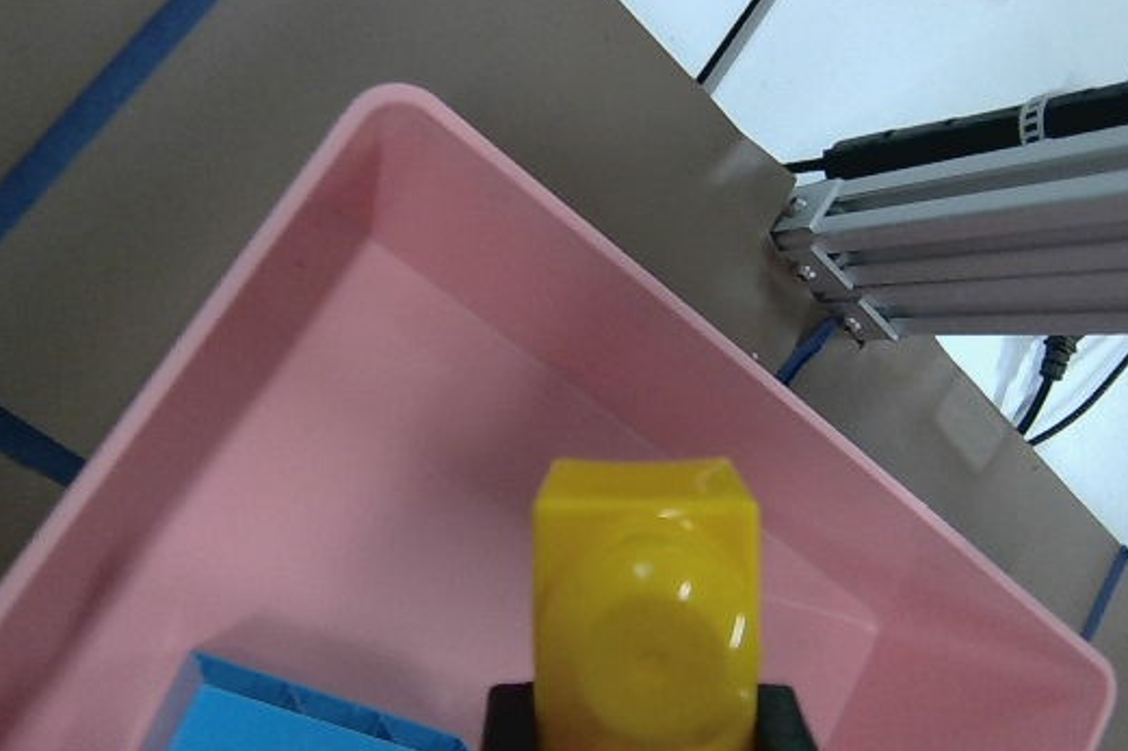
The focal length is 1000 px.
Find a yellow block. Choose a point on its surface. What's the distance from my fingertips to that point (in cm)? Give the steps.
Where the fingertips would meet: pixel (650, 734), depth ≈ 16.0 cm
Yellow block: pixel (646, 548), depth ≈ 13.3 cm
Ahead = object depth - fingertip depth = 13.3 - 16.0 = -2.7 cm
Right of the fingertips ≈ -0.3 cm
Down from the fingertips ≈ -3.4 cm
Total distance = sqrt(ahead^2 + right^2 + down^2) = sqrt((-2.7)^2 + (-0.3)^2 + (-3.4)^2) = 4.4 cm
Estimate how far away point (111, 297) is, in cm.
28.9
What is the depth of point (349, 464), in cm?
31.9
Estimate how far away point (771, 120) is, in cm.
47.3
